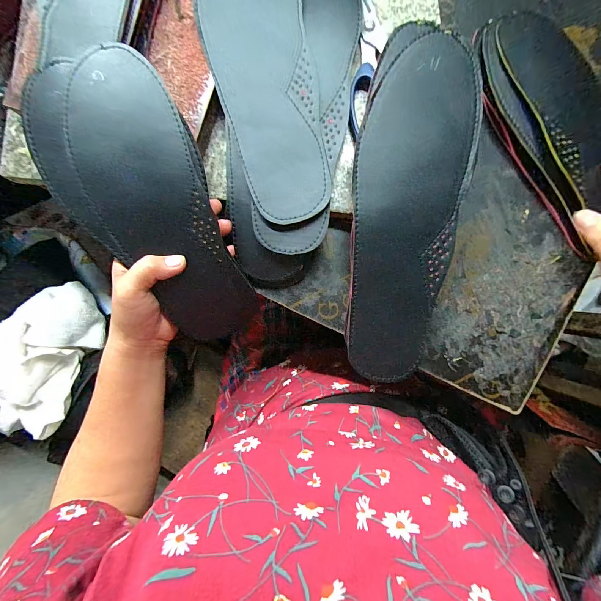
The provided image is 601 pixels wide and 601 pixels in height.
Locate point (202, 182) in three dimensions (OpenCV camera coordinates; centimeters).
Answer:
(-8.3, -10.0, 25.8)

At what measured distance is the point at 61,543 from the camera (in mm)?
204

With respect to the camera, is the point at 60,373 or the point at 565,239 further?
the point at 60,373

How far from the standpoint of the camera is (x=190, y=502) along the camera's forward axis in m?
0.208

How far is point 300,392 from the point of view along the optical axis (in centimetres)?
36.2

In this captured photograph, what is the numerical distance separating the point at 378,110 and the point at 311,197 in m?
0.087

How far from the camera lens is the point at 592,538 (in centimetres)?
40.7

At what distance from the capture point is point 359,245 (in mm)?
263

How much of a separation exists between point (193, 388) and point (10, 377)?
258 millimetres

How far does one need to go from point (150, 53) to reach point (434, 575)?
0.440 metres

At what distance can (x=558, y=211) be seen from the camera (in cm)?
27.2

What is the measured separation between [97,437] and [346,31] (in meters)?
0.425

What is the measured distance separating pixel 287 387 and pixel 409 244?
0.726ft

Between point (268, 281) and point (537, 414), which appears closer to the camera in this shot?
point (268, 281)

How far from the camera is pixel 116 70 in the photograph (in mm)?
229

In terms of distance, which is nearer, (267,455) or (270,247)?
(267,455)

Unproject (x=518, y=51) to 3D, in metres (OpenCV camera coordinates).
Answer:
(0.193, -0.221, 0.269)

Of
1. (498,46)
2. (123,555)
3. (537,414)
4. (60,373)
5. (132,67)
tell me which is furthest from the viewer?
(537,414)

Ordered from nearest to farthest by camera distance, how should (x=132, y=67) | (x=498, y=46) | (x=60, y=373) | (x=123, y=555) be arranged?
(x=123, y=555) → (x=132, y=67) → (x=498, y=46) → (x=60, y=373)

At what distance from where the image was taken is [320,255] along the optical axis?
0.297 meters

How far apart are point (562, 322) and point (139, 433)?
41.7 centimetres

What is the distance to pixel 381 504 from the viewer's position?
0.215 metres

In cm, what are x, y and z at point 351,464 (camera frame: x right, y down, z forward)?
(4.0, 12.9, 23.8)
